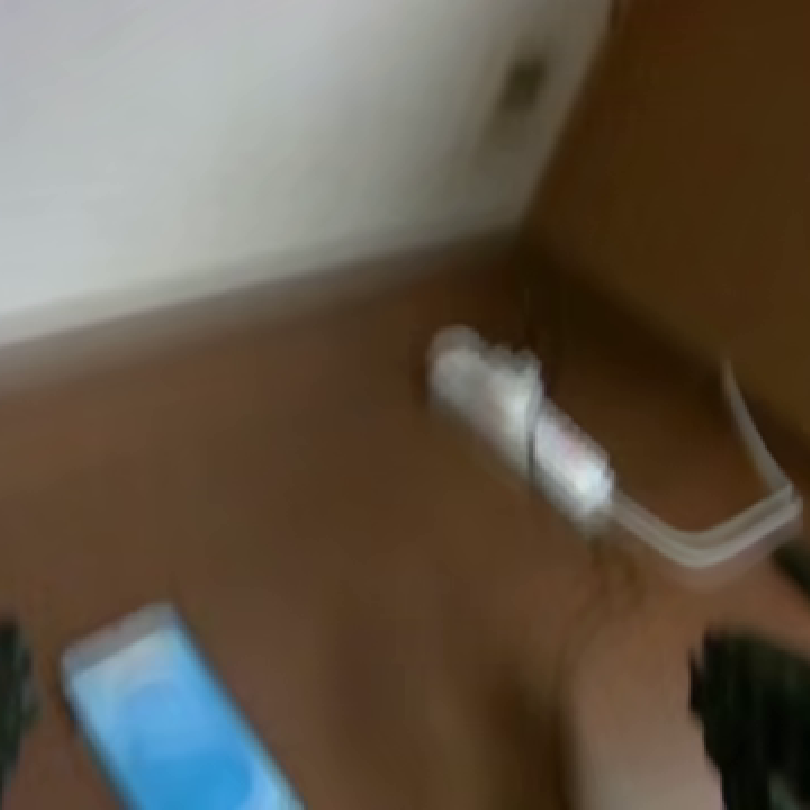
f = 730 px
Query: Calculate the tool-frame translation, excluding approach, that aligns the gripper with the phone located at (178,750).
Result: Left: 11.0 centimetres, down: 28.6 centimetres.
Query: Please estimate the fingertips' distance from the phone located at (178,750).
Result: 37.4 centimetres.
